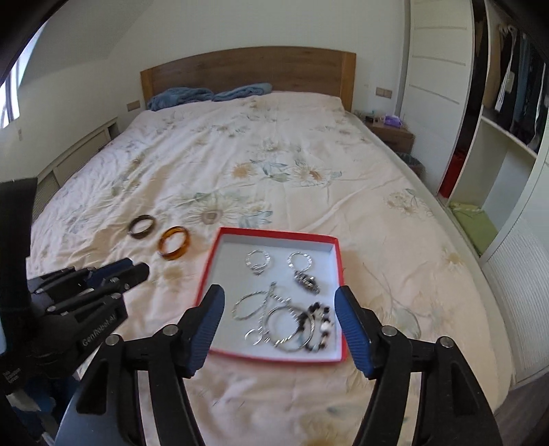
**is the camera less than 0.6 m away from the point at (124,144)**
No.

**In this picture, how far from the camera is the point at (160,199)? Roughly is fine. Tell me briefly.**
The camera sees the point at (160,199) at a depth of 50 cm.

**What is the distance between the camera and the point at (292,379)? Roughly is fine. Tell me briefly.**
In this image, the depth of the point at (292,379) is roughly 23 cm.

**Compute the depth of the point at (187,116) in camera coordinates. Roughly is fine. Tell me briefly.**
From where the picture was taken, the point at (187,116) is about 109 cm away.

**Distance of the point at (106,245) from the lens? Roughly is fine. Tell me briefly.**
The point at (106,245) sits 38 cm from the camera.

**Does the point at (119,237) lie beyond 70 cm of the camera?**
No.

